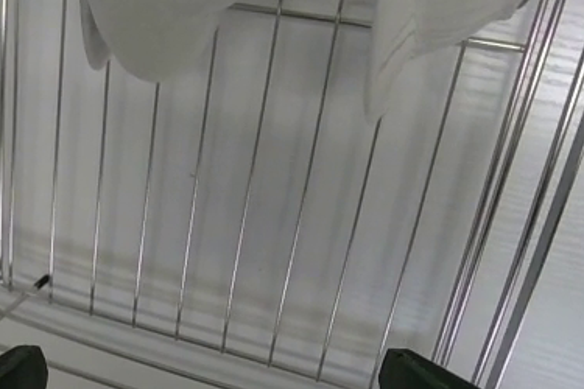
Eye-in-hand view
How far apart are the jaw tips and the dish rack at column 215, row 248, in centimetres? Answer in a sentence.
The separation between the fingertips and the dish rack at column 215, row 248 measures 22.6 centimetres.
